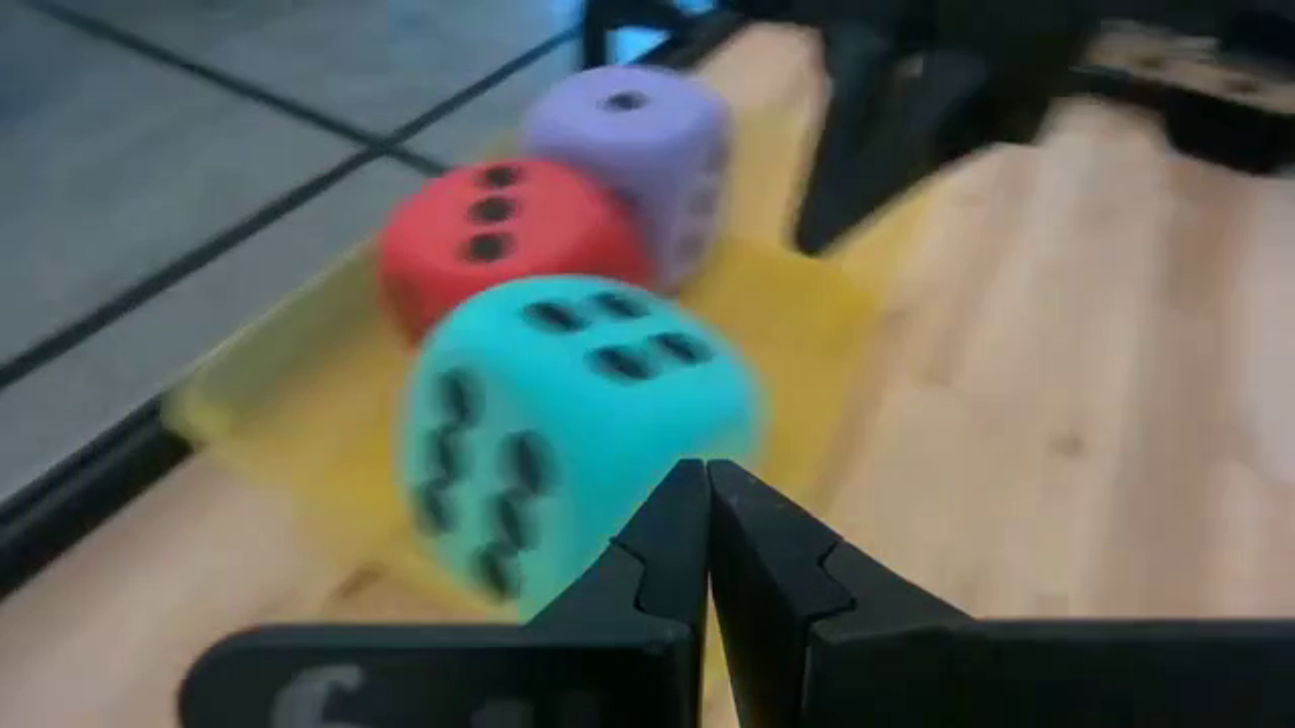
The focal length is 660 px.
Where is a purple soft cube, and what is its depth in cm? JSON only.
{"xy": [638, 150], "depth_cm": 26.6}
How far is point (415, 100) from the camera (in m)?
2.202
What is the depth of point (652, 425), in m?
0.155
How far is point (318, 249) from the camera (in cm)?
168.2
